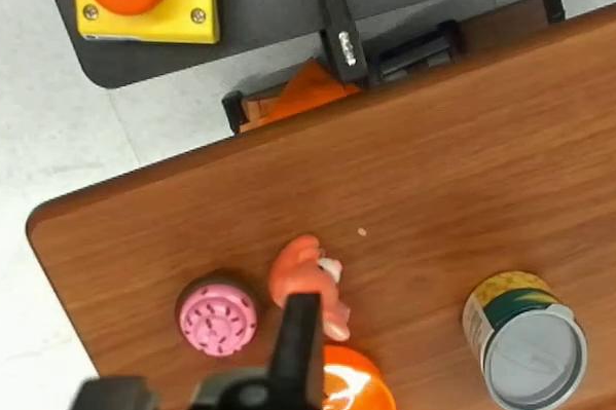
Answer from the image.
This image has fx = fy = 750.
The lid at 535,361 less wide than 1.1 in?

Nope.

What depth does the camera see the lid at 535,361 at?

18.0 in.

